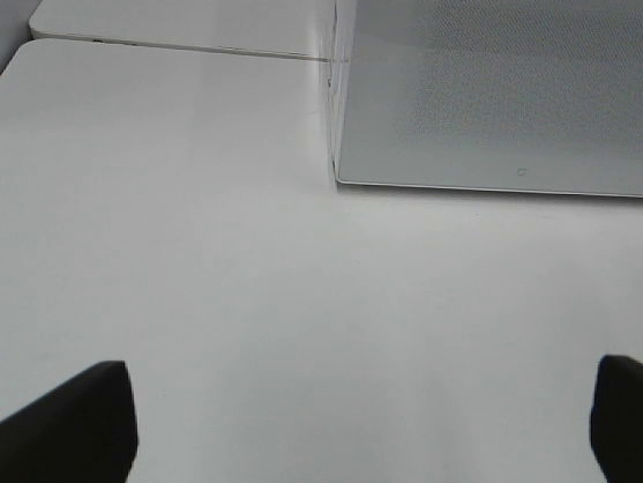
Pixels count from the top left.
Is the target, the microwave at (x=531, y=94), left or right of where the fingers are?
[A] right [B] left
Answer: A
Up or down relative to the camera picture to get the arm pointing at the microwave at (x=531, y=94)?
[A] up [B] down
Answer: A
How much does the wrist need to advance for the fingertips to be even with the microwave at (x=531, y=94)?
[A] 39 cm [B] 78 cm
Answer: A
